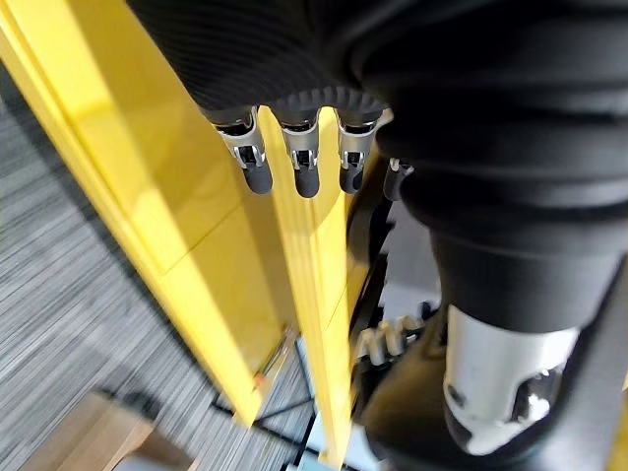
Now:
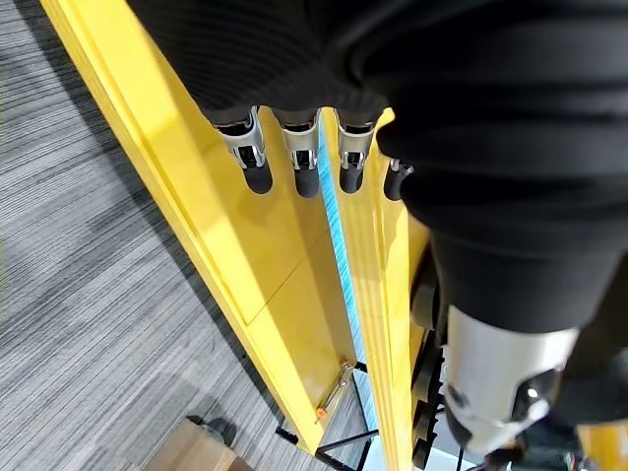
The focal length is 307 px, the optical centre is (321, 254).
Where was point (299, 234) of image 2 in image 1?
[231, 178]
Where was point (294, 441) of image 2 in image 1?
[230, 416]
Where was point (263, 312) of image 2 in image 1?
[184, 261]
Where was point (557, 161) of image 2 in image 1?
on the gripper
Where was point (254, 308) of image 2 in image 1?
[172, 256]
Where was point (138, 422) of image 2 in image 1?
[25, 393]
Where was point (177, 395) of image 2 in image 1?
[80, 363]
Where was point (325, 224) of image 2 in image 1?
hidden
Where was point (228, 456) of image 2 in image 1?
[143, 428]
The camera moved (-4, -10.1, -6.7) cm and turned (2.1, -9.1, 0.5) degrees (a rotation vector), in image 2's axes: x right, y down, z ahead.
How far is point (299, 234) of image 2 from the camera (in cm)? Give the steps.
In image 1: (231, 178)
Lens distortion: small
Corrected for the turn = (231, 178) rotated by (-2.1, 9.1, -0.5) degrees = (282, 193)
Parallax in y = 193 − 234 = -41 px
Pixels from centre = 193 − 254 = -61 px
Depth = (focal length × move down − pixels from centre × move ahead) / parallax = (307 × (-10.1) − (-61) × (-6.7)) / (-41) = (-3100.7 − 408.7) / (-41) = -3509.4 / (-41) = 85.6 cm
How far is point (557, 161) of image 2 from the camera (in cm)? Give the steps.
In image 1: it moves with the camera, so can't triangulate
Estimated depth ≈ 4.7 cm
